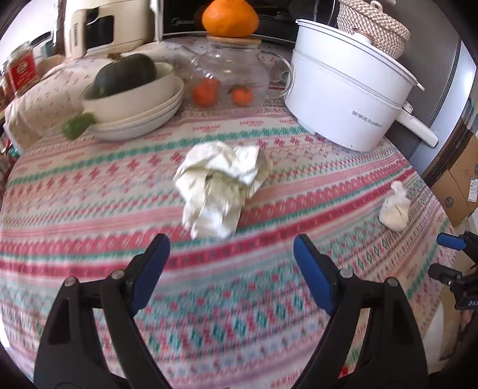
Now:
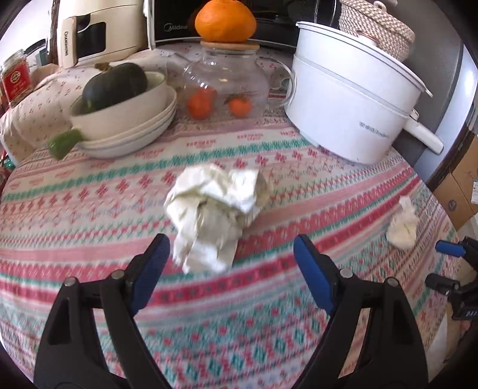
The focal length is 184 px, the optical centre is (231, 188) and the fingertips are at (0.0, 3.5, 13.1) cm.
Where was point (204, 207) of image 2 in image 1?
[211, 179]
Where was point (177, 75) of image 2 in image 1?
[182, 66]
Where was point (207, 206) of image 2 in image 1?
[213, 178]
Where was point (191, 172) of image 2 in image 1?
[200, 148]
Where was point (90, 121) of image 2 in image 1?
[102, 106]
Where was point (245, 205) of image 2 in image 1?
[247, 177]
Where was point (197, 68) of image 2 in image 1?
[203, 60]
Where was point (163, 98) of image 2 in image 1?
[171, 87]
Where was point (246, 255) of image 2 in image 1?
[248, 224]
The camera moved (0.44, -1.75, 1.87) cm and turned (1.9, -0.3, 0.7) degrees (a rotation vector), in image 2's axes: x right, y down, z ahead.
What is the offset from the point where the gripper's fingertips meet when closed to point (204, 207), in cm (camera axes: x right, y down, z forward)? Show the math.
Same point in image 1: (211, 179)
Lens distortion: small
Corrected for the turn = (211, 179) rotated by (-1.9, 0.3, -0.7) degrees = (212, 185)
Disparity in y = 185 - 207 = -22 px
Pixels from centre = 185 - 188 = -3 px
Depth = (focal length · move down - pixels from centre · move ahead) / disparity = (184 · (-1.75) - (-3) · 1.87) / (-22) = (-322 - (-5.61)) / (-22) = -316.39 / (-22) = 14.4 cm
Right of the camera = (x - centre x) · depth / focal length = (204 - 231) · 14.4 / 184 = -2.1 cm
Down from the camera = (y - centre y) · depth / focal length = (207 - 188) · 14.4 / 184 = 1.5 cm
Offset = (right, down, depth) - fingertips = (-2.1, 1.5, 14.4) - (0.0, 3.5, 13.1) = (-2.1, -2.0, 1.3) cm
Between the fingers? no
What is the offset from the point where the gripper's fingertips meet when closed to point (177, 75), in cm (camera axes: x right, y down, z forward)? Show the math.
Same point in image 1: (182, 66)
Lens distortion: too large to triangulate
Depth ≈ 23.1 cm
Right of the camera ≈ -8.2 cm
Down from the camera ≈ -17.1 cm
Offset = (right, down, depth) - fingertips = (-8.2, -17.1, 23.1) - (0.0, 3.5, 13.1) = (-8.2, -20.6, 10.0) cm
Between the fingers? no
